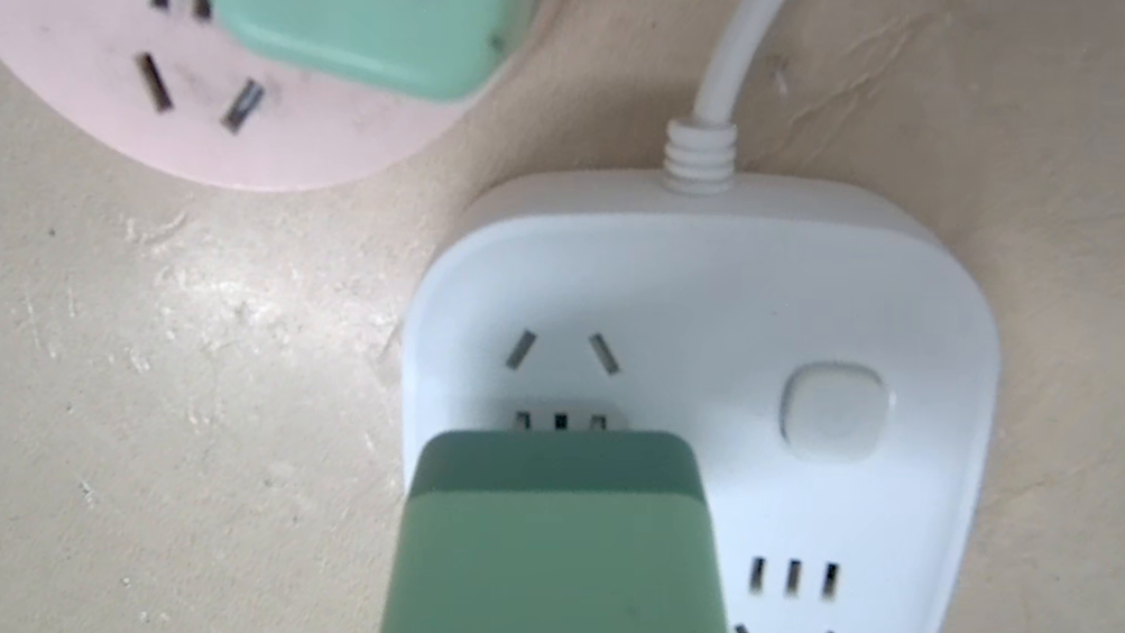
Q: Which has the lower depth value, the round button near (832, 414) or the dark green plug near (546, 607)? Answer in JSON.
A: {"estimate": "dark green plug"}
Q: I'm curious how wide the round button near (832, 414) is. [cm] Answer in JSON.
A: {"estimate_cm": 1.7}
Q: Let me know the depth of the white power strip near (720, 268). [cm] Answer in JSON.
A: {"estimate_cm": 11.6}
